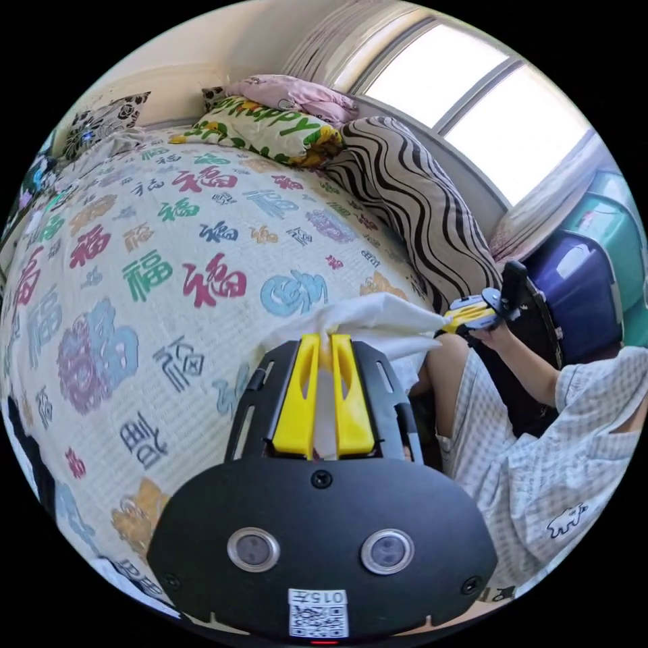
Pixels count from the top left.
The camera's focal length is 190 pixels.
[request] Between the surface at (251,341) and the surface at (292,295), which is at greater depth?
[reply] It would be the surface at (292,295).
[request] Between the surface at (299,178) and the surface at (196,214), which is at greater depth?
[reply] It would be the surface at (299,178).
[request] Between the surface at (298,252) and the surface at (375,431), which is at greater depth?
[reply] It would be the surface at (298,252).
